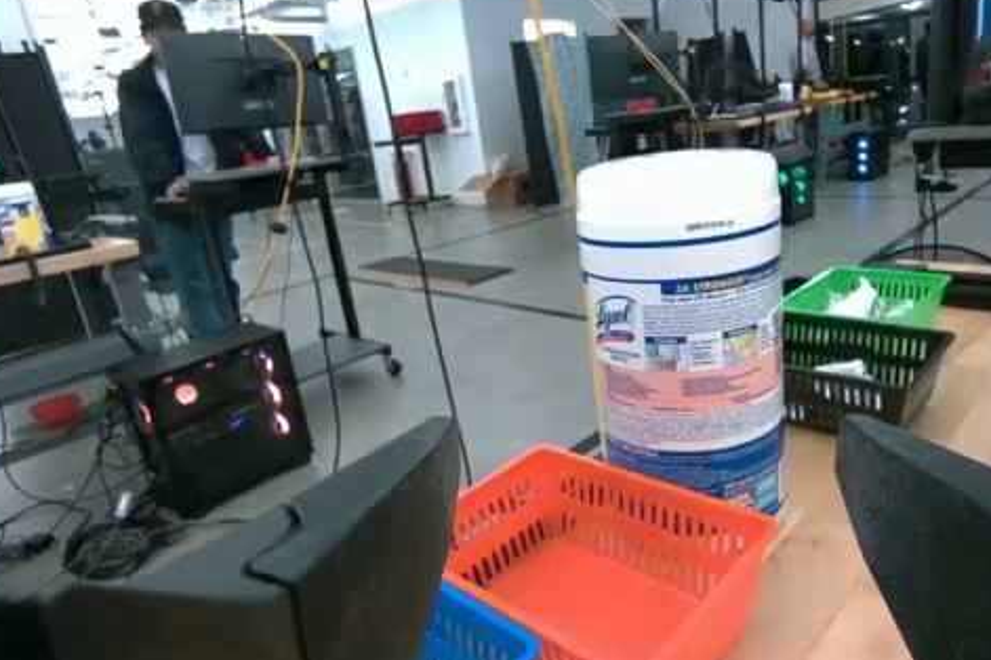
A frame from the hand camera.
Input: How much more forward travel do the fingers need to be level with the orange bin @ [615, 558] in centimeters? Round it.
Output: 21 cm
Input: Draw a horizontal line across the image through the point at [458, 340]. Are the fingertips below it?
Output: yes
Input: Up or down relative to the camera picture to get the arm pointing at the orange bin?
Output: down
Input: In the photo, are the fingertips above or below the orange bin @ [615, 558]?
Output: above
